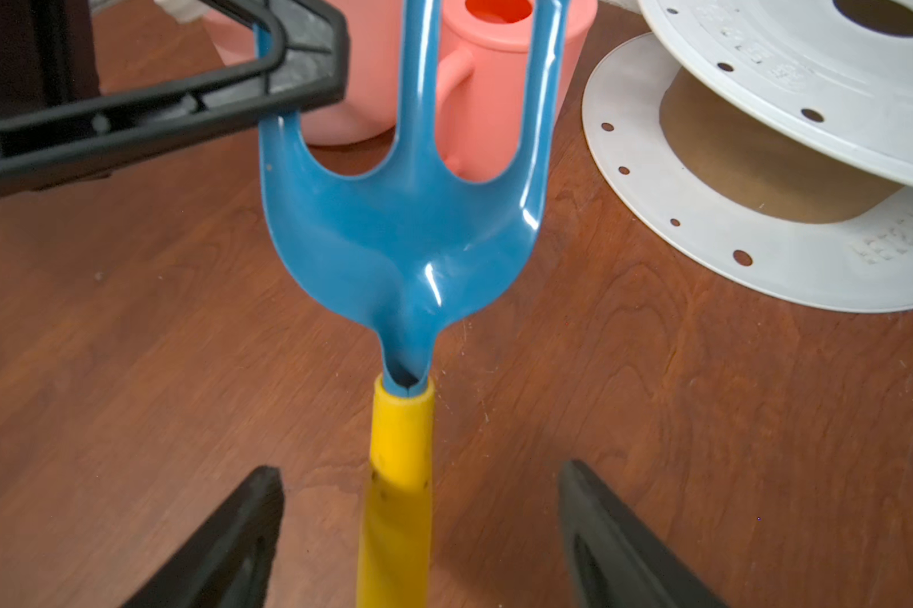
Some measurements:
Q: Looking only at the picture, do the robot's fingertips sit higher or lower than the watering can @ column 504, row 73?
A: Lower
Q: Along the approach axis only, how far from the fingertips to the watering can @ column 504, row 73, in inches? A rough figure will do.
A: 7
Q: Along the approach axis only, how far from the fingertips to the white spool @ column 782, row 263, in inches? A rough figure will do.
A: 7
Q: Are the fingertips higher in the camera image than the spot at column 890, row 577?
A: Yep
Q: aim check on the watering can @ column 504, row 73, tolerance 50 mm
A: Nope
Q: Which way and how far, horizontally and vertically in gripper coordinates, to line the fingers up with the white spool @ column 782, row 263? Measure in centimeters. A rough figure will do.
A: 25 right and 3 down
